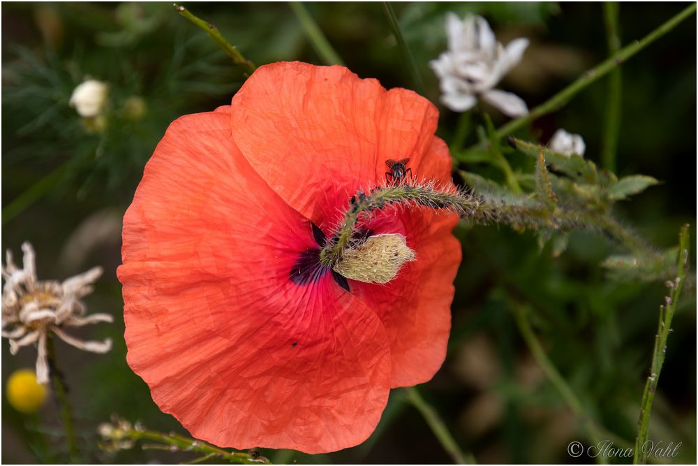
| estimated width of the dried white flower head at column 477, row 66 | 21 millimetres |
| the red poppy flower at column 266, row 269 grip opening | 67 millimetres |
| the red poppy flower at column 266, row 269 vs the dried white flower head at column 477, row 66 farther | The dried white flower head |
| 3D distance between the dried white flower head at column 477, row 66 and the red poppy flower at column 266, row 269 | 76 millimetres |
